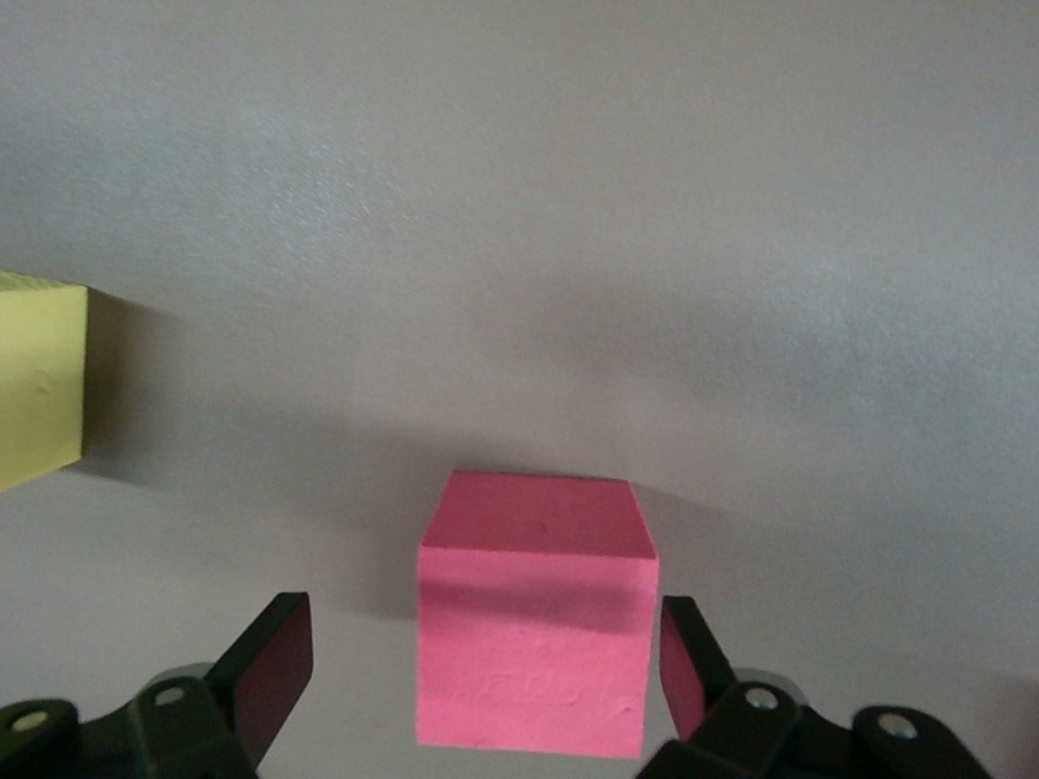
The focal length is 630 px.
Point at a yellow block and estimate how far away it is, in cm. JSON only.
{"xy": [36, 382], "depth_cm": 19.5}
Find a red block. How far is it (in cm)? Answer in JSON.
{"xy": [536, 609], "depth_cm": 16.3}
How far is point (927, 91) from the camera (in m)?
0.187
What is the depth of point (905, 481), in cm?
21.3
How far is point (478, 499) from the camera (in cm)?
19.4
